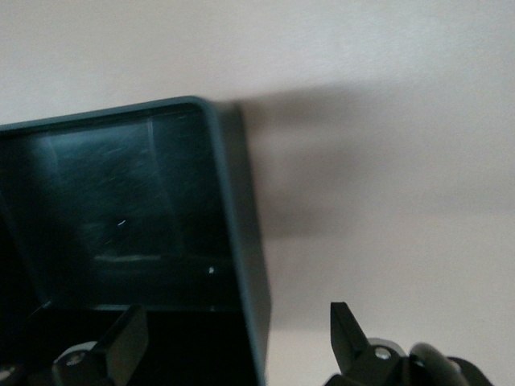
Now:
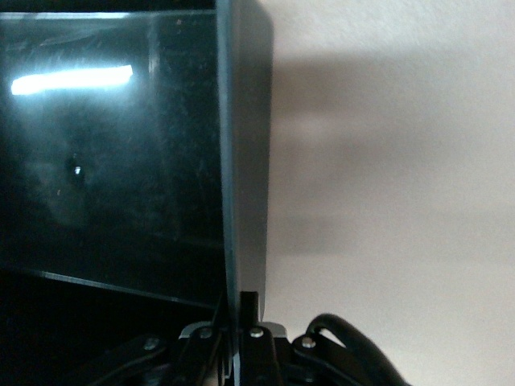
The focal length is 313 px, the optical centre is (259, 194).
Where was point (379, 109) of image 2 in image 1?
[324, 154]
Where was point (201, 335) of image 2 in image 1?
on the gripper
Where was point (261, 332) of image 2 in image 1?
on the gripper
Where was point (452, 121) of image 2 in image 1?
[371, 159]
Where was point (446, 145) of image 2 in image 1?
[369, 174]
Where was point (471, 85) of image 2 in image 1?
[378, 137]
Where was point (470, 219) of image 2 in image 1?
[394, 223]
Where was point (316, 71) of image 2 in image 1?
[281, 132]
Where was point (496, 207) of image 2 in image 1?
[409, 213]
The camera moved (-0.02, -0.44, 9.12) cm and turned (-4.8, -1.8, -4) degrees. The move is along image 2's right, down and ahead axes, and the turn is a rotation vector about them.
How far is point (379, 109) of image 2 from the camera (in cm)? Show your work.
In image 1: (324, 154)
Lens distortion: small
Corrected for the turn = (324, 154) rotated by (4.8, 1.8, 4) degrees = (339, 132)
Shift in x = 339 - 379 = -40 px
Pixels from centre = 339 - 259 = 80 px
Depth = (focal length * move right - pixels from centre * move ahead) / shift = (313 * (-0.02) - 80 * 9.12) / (-40) = (-6.26 - 729.6) / (-40) = -735.86 / (-40) = 18.4 cm
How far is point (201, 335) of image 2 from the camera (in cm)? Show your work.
In image 1: it moves with the camera, so can't triangulate
Depth by eye ≈ 11.5 cm
